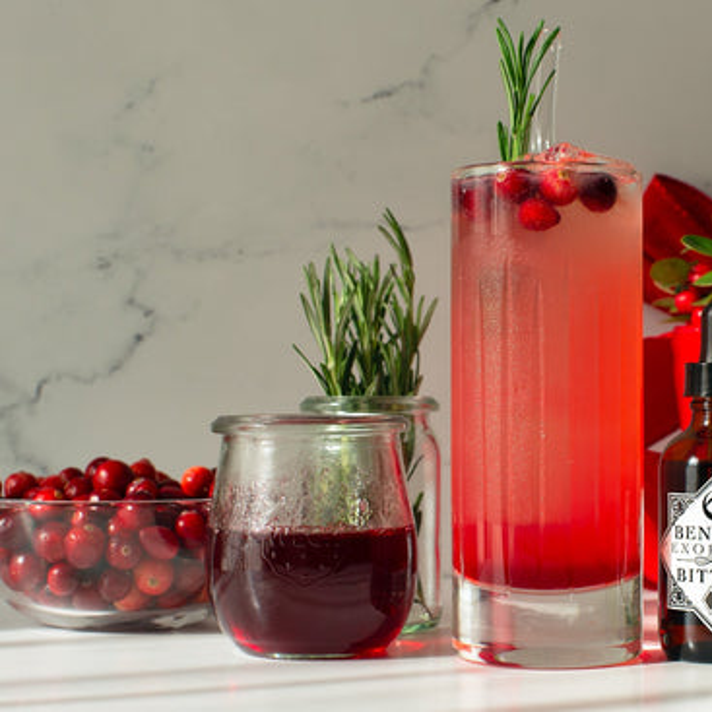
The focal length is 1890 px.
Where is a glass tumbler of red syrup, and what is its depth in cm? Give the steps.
Location: (311, 534)
Edge pixels: (305, 414), (317, 656)
Span in pixels = sqrt((317 - 305)^2 + (656 - 414)^2) = 242 px
Physical span ≈ 8.2 cm
Depth = focal length * physical span / span in pixels = 1890 * 8.2 / 242 = 64.0 cm
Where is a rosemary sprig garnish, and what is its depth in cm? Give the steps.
Location: (367, 321)
Edge pixels: (365, 394), (387, 210)
Span in pixels = sqrt((387 - 365)^2 + (394 - 210)^2) = 185 px
Physical span ≈ 7.2 cm
Depth = focal length * physical span / span in pixels = 1890 * 7.2 / 185 = 73.6 cm
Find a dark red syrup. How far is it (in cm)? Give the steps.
Location: (313, 588)
Edge pixels: (212, 590), (414, 586)
Span in pixels = sqrt((414 - 212)^2 + (590 - 586)^2) = 202 px
Physical span ≈ 6.7 cm
Depth = focal length * physical span / span in pixels = 1890 * 6.7 / 202 = 62.7 cm
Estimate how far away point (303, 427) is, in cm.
64.2
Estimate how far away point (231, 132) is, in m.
0.804
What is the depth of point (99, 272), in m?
0.792
